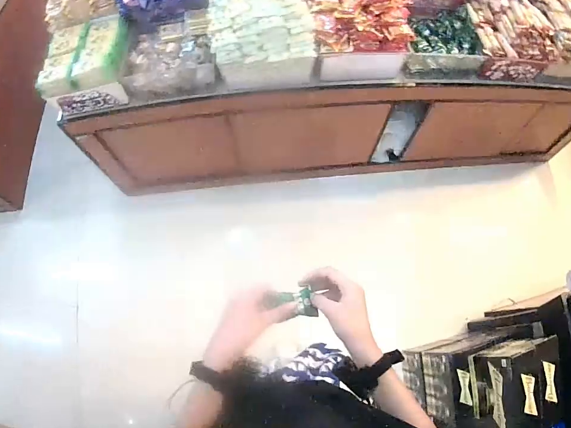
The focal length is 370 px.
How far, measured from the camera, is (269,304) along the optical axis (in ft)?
1.708

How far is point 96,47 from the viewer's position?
3.156ft

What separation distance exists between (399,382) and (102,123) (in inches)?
47.74

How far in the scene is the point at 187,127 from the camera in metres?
1.252

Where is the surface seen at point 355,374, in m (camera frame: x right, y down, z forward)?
(0.105, 0.236, 0.497)

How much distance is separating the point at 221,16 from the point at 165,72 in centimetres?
26.2

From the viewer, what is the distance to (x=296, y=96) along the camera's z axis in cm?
119.6

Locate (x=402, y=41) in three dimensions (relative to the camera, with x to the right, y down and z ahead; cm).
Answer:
(37.0, -52.2, 99.9)

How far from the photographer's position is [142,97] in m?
1.079

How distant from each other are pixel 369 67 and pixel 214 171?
71.3cm

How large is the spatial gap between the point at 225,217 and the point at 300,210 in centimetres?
36.4

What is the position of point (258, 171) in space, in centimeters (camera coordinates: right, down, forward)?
(-11.0, -17.4, 148.1)

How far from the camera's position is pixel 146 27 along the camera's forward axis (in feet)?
3.346

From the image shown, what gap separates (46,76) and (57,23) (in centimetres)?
22.5

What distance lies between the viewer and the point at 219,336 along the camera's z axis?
0.487m

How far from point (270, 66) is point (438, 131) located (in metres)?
0.976

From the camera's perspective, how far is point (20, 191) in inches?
66.10

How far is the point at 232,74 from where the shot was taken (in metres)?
1.029
